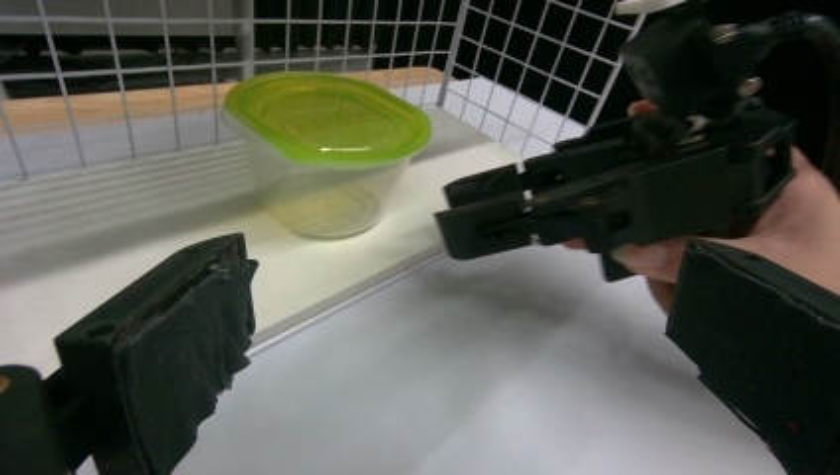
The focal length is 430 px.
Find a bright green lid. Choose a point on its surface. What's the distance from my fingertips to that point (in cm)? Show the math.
Where the fingertips would meet: pixel (459, 262), depth: about 11.2 cm
Bright green lid: pixel (333, 121), depth: about 24.8 cm
Forward = object depth - fingertip depth = 24.8 - 11.2 = 13.6 cm
Right of the fingertips: about -5.9 cm
Down from the fingertips: about -7.3 cm
Total distance = sqrt(forward^2 + right^2 + down^2) = sqrt(13.6^2 + (-5.9)^2 + (-7.3)^2) = 16.5 cm
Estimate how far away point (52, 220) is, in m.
0.21
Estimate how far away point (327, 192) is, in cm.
21.5
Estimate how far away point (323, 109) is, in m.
0.25
